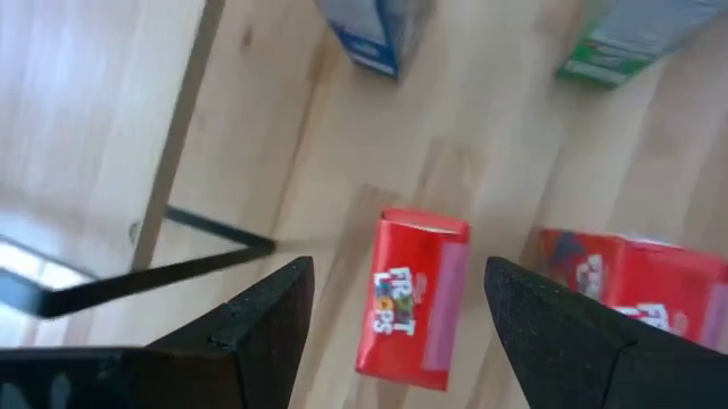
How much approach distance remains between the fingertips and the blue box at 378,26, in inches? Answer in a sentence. For the fingertips to be even with the blue box at 378,26, the arm must advance 4.6 inches.
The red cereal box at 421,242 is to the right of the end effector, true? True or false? true
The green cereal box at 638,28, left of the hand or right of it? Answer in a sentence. Compared with the jaws, the green cereal box at 638,28 is off to the right.
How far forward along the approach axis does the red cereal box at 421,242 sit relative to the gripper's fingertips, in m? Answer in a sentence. Moving straight along its axis, the tool tip reaches the level of the red cereal box at 421,242 after 0.043 metres.
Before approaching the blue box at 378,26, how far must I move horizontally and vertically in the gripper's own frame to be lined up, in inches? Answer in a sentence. The sideways and vertical offset from the gripper's axis to the blue box at 378,26 is 0.2 inches to the left and 3.1 inches up.
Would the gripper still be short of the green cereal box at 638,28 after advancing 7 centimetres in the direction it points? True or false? true
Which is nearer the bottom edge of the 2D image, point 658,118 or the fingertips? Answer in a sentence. The fingertips are closer to the bottom edge than point 658,118.
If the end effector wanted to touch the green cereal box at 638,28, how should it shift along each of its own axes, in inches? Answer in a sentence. The TCP reaches the green cereal box at 638,28 after a tool-frame translation of 4.8 inches to the right, 3.0 inches up and 4.0 inches forward.
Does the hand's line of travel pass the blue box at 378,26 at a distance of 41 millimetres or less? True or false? false
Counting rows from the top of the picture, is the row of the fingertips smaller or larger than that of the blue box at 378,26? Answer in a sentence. The row number is larger for the fingertips.
